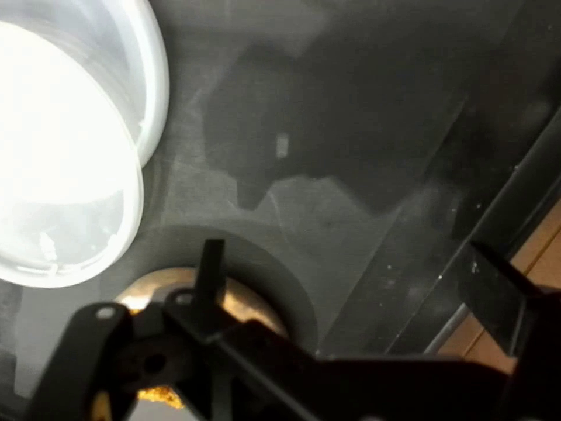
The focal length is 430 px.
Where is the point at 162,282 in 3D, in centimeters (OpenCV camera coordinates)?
(-5.8, 3.5, 20.8)

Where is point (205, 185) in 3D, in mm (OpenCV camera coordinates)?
(-34, -11, 194)

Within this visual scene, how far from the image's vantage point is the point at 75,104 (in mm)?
177

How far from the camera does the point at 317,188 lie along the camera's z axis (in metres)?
0.188

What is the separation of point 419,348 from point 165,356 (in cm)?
14.1

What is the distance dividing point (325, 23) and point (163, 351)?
12.4 centimetres

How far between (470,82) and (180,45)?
0.362 ft

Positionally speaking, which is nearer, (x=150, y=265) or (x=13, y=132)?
(x=13, y=132)

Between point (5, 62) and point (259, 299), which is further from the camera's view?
point (259, 299)

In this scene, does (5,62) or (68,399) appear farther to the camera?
(5,62)

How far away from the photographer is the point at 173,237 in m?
0.210

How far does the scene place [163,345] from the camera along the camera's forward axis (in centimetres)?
10.9

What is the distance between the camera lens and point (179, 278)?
20.9 cm

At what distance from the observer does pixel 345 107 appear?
170mm

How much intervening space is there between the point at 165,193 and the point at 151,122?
37 mm

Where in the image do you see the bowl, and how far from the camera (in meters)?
[249,300], 0.208 meters

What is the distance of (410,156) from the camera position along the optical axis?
176 millimetres

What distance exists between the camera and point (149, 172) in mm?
194
